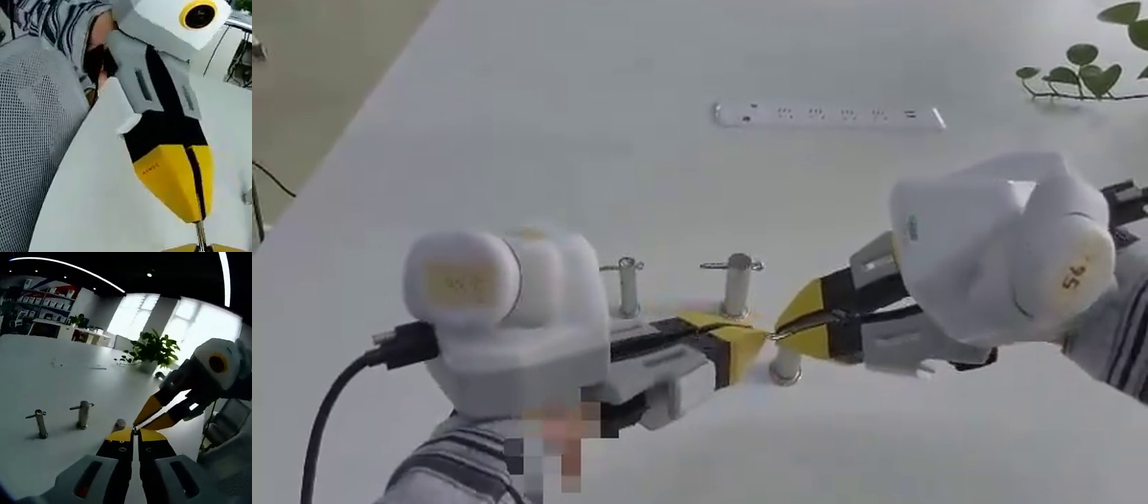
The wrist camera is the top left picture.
How long would a straight line from point <160, 26> to point <53, 193> be, in millimeters? Return JSON. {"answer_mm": 215}
Does point <160, 26> lie farther from the camera than point <235, 183>? Return JSON. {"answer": false}
Give me the range from the camera to point <38, 231>. In millimeters, please. Return JSON. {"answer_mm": 197}
How much distance separates the camera from point <53, 193>, in millimeters? Return JSON. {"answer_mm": 234}
is the camera less than 80 millimeters away from point <227, 239>
Return JSON. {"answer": false}
